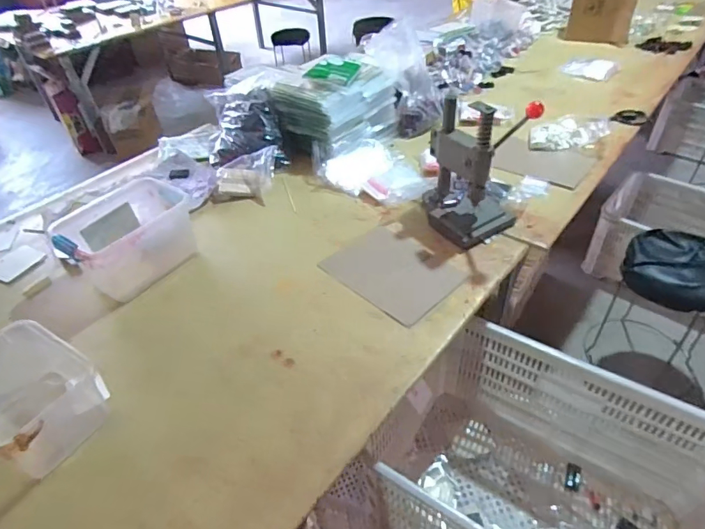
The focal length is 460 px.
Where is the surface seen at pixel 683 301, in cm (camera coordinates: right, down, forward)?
(97.1, 10.8, 135.7)

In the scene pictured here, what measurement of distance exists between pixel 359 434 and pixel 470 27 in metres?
2.073

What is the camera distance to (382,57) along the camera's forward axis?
1.515m

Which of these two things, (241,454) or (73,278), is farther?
(73,278)

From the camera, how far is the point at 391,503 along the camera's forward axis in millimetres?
926

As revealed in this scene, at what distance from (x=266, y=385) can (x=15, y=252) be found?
85.8 cm

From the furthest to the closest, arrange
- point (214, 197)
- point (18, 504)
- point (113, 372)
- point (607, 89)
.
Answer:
point (607, 89), point (214, 197), point (113, 372), point (18, 504)

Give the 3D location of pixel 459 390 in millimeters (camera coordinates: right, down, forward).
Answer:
(286, 335, 1236)

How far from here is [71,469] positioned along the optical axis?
0.759 meters

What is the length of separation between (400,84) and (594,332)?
1.188 metres

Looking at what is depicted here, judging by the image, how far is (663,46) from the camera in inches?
82.71

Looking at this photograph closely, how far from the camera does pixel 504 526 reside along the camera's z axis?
1.028 metres

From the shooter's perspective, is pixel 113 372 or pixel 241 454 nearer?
pixel 241 454

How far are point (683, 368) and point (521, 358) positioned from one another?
3.393 feet

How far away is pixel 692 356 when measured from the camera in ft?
5.529

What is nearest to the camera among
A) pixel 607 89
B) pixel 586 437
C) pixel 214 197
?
pixel 586 437

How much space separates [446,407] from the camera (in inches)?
48.62

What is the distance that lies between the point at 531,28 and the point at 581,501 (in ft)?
7.379

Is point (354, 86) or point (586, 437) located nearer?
point (586, 437)

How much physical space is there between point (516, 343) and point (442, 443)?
0.337 metres

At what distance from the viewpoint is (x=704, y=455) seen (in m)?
0.910

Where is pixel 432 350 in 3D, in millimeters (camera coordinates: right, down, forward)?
(153, 164, 883)

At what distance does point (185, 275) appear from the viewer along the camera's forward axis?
1.103 m
